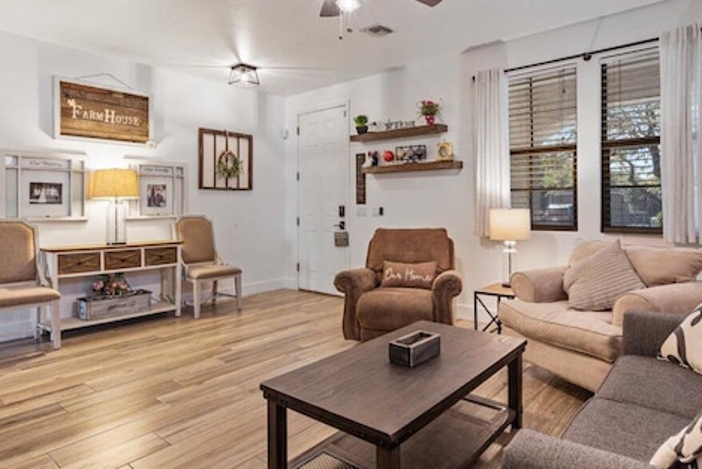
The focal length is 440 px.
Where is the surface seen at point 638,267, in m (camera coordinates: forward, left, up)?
(2.74, -1.87, -0.21)

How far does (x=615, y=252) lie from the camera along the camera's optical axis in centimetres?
278

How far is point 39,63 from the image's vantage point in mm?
4087

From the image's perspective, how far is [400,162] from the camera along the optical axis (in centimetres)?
471

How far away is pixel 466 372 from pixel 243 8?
3.01 metres

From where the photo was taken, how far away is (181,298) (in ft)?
16.6

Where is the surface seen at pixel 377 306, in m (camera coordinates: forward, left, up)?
(3.45, -0.22, -0.56)

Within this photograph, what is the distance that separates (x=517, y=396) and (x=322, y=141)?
414 cm

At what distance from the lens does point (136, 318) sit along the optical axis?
15.3 feet

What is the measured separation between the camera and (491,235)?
3597mm

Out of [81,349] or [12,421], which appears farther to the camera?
[81,349]

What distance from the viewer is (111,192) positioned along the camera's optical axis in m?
4.22

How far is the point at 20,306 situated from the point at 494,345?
3.51 meters

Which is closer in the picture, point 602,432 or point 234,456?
point 602,432

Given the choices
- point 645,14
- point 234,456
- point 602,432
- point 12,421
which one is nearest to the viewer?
point 602,432

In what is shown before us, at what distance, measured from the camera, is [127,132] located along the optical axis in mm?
4629

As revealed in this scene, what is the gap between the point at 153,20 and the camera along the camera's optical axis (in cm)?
353

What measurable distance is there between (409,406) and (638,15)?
11.4 ft

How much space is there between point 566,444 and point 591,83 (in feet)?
11.1

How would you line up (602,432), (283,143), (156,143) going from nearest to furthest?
(602,432) < (156,143) < (283,143)

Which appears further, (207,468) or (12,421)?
(12,421)

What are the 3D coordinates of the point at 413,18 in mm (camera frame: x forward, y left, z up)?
(3418, -516, 1759)

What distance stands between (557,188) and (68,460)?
380cm
